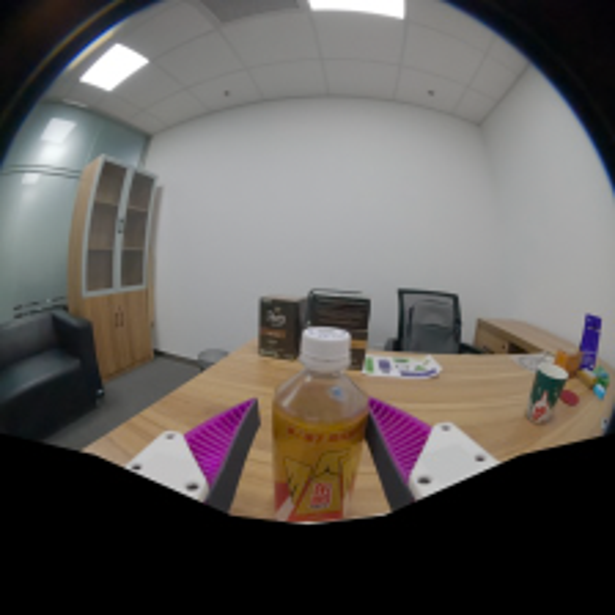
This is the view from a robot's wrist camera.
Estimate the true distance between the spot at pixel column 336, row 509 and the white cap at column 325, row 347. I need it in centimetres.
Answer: Approx. 12.7 cm
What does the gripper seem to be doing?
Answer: It seems to be grasping or handling a drink bottle at the desk.
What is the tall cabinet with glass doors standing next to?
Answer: A black sofa or armchair
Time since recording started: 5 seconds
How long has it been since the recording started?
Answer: It has been 5 seconds since the recording started.
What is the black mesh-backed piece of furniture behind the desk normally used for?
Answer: It is normally used for sitting on while working at a desk.
